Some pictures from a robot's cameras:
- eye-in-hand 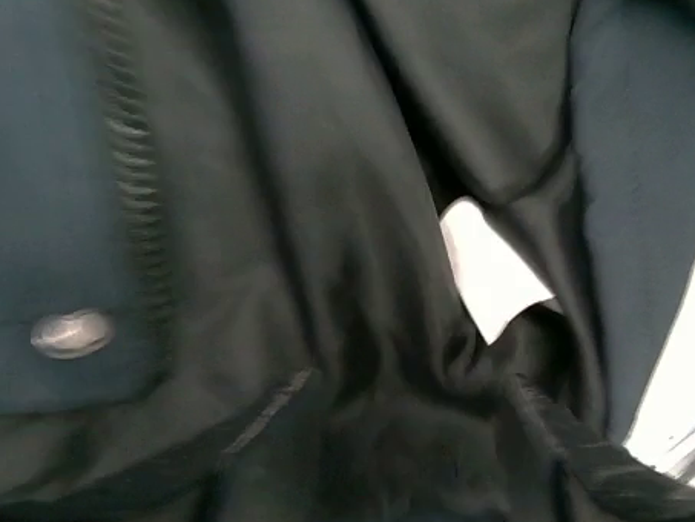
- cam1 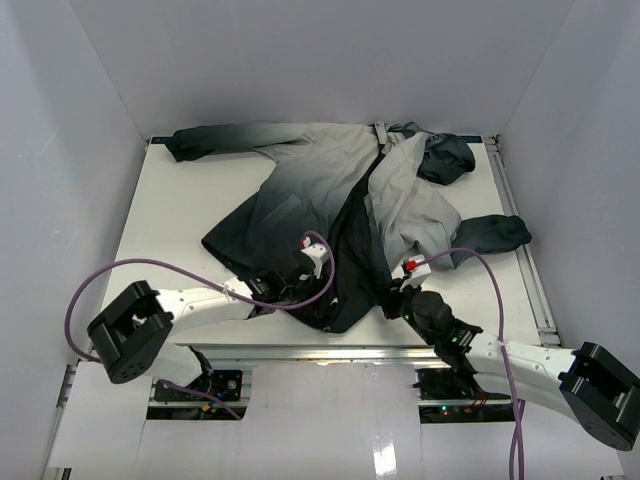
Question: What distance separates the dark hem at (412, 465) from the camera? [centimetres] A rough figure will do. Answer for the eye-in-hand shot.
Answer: ~17cm

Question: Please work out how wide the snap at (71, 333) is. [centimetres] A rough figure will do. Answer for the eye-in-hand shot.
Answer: ~1cm

